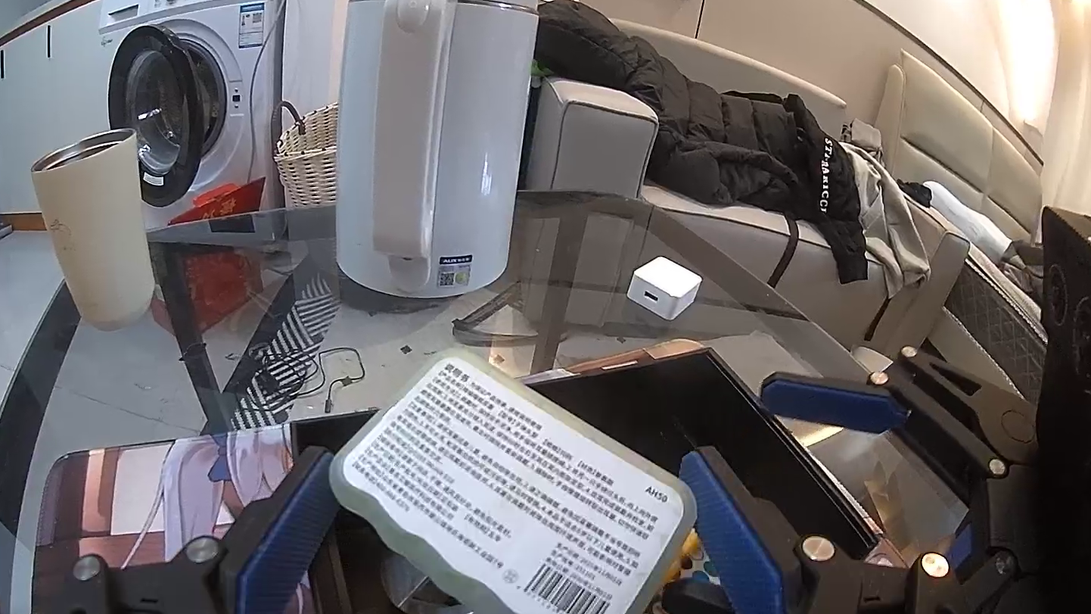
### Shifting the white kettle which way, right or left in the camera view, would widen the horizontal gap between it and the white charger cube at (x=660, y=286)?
Left.

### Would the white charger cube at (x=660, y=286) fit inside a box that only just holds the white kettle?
Yes.

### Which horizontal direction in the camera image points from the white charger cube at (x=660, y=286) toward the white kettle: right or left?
Left.

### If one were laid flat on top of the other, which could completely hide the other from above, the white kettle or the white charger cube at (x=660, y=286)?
The white kettle.

